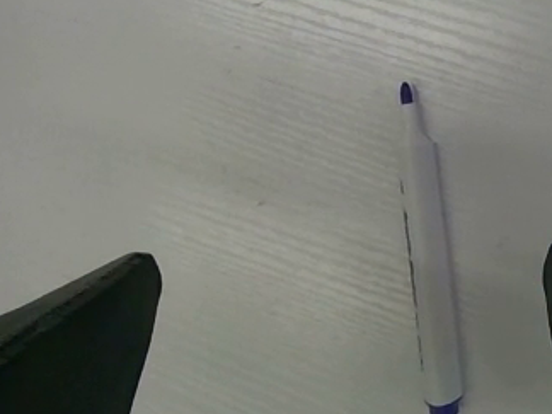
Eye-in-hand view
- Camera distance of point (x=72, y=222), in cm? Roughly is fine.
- Close to 28 centimeters.
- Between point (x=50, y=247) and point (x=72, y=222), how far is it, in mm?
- Just about 16 millimeters.
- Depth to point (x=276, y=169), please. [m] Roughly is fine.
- Close to 0.24 meters.
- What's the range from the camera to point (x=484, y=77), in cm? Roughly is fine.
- I'd estimate 21 centimeters.
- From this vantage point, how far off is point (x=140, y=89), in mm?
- Close to 260 millimeters.
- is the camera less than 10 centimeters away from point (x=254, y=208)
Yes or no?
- No.
